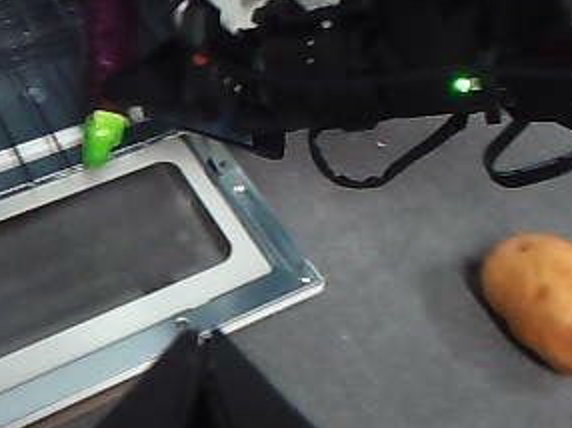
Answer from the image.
Q: How far is point 265,317 from where the picture was taken (centimetres)?
A: I'd estimate 50.3 cm.
Q: What depth does the camera see point 93,243 at (centimetres)?
A: Around 57.1 cm.
Q: Looking at this photo, what's the depth of the open door at 47,297 (centimetres)?
A: Maybe 54.4 cm.
